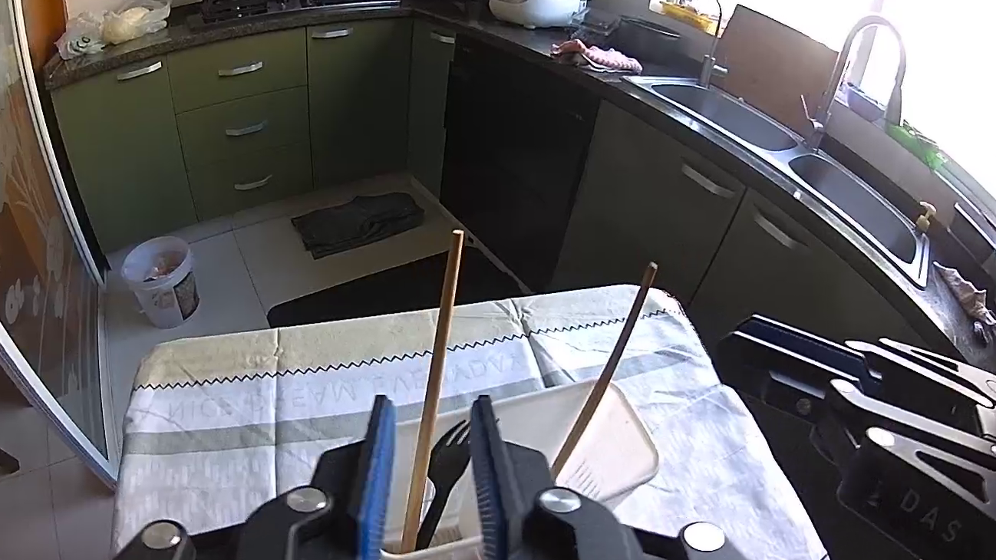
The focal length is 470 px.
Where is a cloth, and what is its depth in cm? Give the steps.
Location: (351, 224)
Opposite edges: (302, 240), (415, 202)
Size in pixels = sqrt((415 - 302)^2 + (240 - 202)^2) = 119 px
True size ≈ 47.4 cm
Distance from the camera = focal length * true size / size in pixels = 470 * 47.4 / 119 = 187.2 cm
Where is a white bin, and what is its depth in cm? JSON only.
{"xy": [167, 297], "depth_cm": 127.5}
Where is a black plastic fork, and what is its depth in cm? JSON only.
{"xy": [449, 446], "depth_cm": 21.1}
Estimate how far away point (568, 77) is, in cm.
99.2
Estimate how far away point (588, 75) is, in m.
0.95
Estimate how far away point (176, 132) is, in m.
1.33
